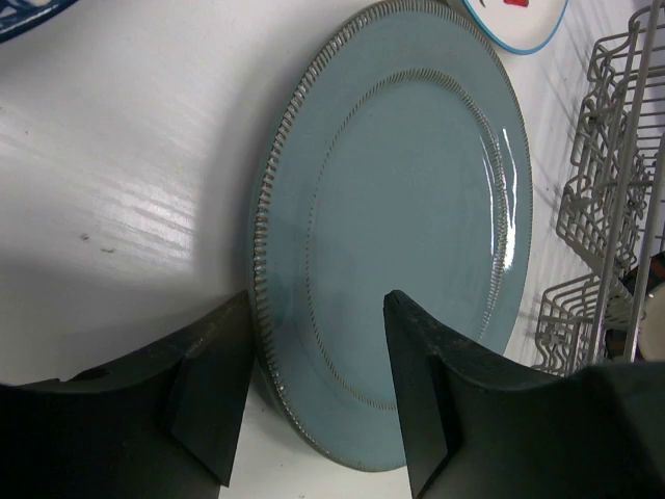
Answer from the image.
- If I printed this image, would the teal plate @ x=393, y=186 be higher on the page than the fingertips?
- Yes.
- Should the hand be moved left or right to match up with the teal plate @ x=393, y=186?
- Right.
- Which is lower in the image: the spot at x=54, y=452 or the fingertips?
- The spot at x=54, y=452.
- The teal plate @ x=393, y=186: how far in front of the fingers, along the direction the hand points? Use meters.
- 0.062 m.
